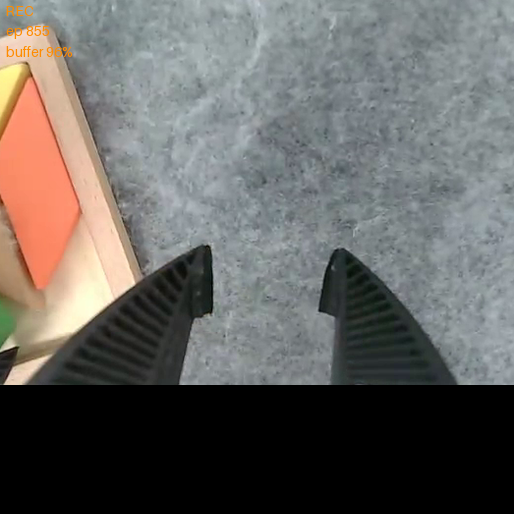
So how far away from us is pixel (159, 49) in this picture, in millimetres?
164
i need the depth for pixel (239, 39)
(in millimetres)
164
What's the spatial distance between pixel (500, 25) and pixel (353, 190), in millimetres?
79
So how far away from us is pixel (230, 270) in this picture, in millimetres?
173
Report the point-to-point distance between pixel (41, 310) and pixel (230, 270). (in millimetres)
75
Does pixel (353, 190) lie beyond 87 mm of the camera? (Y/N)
Y
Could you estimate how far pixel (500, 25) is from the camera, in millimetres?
167
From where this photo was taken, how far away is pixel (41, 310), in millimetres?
171
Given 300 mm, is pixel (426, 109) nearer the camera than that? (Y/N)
Y
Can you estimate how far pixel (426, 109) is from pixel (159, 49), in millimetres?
101
